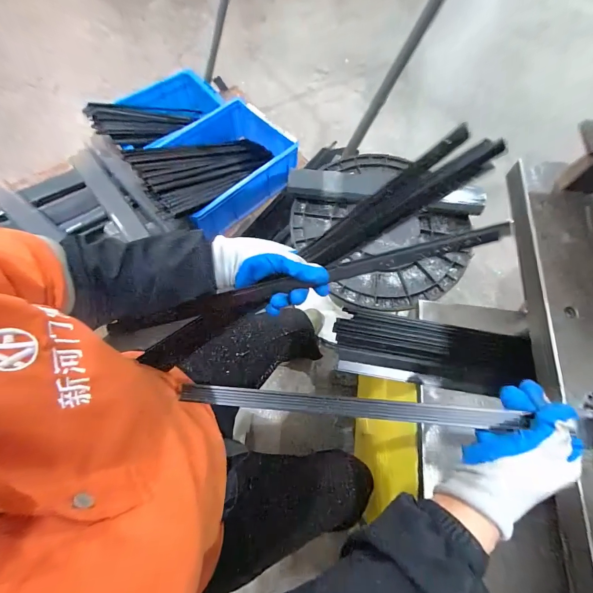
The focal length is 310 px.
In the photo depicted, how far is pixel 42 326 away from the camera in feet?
0.70

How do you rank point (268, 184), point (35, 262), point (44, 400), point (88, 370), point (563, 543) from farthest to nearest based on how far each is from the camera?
point (268, 184) > point (563, 543) > point (35, 262) > point (88, 370) > point (44, 400)

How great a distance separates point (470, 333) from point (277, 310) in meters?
0.30

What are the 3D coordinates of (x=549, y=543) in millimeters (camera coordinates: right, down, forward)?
(326, 317, 403)

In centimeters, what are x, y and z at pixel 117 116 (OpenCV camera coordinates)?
(-67.3, -67.8, 118.0)

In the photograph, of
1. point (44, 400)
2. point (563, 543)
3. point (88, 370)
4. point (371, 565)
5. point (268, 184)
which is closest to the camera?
point (44, 400)

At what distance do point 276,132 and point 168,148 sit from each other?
0.40 metres

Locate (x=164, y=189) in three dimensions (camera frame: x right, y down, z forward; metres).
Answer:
(-0.429, -0.348, 1.017)

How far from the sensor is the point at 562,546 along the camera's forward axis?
1.299 feet

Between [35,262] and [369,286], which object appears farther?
[369,286]

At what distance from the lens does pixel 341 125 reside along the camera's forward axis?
1.84 meters

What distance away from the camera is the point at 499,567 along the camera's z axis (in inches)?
16.42

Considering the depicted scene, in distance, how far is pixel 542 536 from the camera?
0.41m

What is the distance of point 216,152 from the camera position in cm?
117.9

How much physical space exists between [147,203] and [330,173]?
0.63 meters

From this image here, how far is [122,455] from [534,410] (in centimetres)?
35.4

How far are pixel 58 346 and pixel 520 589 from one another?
58.7 centimetres

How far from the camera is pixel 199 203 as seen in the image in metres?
1.06

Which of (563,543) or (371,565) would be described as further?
(563,543)

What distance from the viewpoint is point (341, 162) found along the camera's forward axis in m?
0.93

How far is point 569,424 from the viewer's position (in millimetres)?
278

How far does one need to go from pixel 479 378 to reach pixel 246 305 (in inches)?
13.76

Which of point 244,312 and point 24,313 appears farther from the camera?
point 244,312
